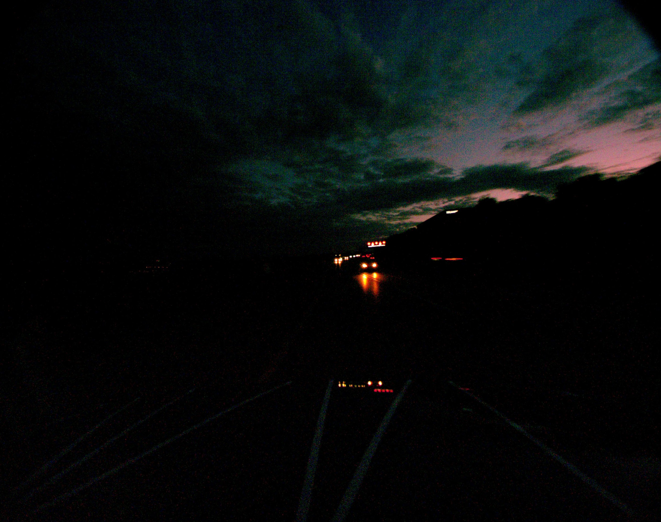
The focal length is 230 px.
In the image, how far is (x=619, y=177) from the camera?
31.8 m

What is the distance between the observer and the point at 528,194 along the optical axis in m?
47.3

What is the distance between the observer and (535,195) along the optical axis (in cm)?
4682

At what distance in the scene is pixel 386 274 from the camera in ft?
76.0

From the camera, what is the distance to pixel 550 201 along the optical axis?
146 feet

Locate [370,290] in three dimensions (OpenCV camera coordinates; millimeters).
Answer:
(2041, 1428, 12109)

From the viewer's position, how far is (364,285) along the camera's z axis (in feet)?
47.9

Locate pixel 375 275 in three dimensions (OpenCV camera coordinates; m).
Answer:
(4.28, 1.16, 22.90)

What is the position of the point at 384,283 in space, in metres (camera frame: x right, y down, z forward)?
(3.53, 1.31, 15.61)

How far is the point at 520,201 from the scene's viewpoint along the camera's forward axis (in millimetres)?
47894

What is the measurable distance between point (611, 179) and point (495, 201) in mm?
24631

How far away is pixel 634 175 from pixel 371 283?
43.8 meters

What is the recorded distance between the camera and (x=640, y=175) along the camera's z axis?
90.7 feet

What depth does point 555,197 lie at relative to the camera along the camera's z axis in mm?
39757

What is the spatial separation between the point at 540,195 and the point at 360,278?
48197 mm
